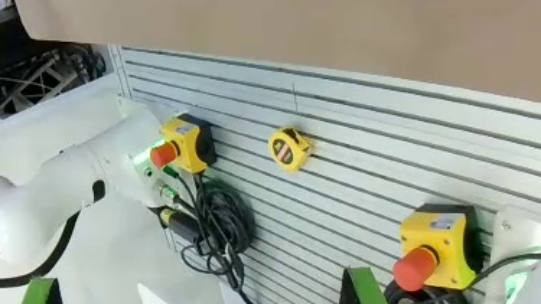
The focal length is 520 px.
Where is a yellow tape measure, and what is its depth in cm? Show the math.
Location: (290, 147)
Opposite edges: (272, 134), (304, 161)
Apparent size = √((304 − 272)² + (161 − 134)²) = 42 px
Actual size ≈ 5.9 cm
Distance = focal length × actual size ÷ apparent size = 520 × 5.9 ÷ 42 = 73.0 cm
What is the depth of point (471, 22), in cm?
30.5
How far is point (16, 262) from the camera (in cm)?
86.1
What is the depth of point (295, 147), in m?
0.70
